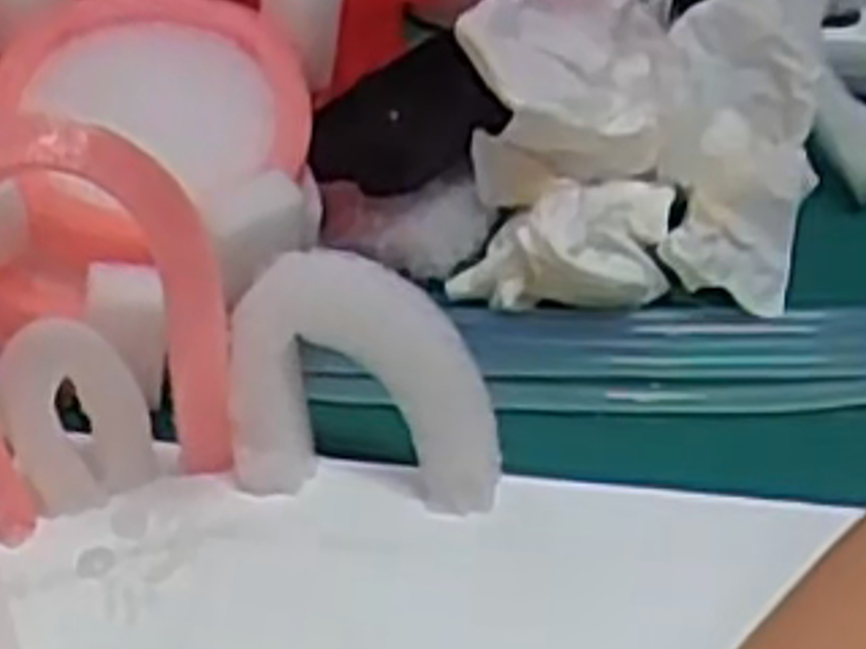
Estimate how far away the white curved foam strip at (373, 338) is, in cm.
45.6
